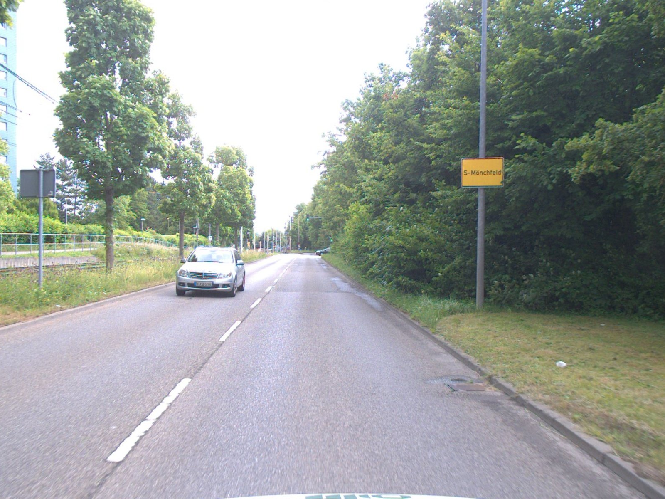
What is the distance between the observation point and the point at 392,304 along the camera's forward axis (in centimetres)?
1725

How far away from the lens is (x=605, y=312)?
1413cm

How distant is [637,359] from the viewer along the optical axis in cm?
855

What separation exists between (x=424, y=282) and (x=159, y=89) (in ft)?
38.1

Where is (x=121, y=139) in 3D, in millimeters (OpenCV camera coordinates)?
(-6588, -3275, 20859)

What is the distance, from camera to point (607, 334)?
428 inches

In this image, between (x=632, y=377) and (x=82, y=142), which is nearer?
(x=632, y=377)

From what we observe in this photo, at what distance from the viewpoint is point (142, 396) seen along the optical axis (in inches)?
269

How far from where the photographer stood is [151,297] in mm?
18951

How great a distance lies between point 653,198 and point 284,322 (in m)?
7.44

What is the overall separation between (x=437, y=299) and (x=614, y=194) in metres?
4.38

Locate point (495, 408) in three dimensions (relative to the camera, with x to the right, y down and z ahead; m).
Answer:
(1.58, 1.47, 6.53)

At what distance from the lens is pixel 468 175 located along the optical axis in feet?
48.2

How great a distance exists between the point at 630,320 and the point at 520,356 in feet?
17.7

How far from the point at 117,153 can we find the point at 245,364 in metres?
14.0

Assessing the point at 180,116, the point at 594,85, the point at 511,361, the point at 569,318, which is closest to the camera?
the point at 511,361

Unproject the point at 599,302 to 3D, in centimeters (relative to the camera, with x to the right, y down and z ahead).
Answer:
(568, 107, 1439)

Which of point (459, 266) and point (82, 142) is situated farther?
point (82, 142)

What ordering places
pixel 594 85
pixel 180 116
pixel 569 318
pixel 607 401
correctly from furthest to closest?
pixel 180 116
pixel 594 85
pixel 569 318
pixel 607 401

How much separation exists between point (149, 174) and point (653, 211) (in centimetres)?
1489

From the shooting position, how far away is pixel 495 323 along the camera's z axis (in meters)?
12.0

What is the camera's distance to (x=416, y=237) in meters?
16.4

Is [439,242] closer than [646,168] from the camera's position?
No
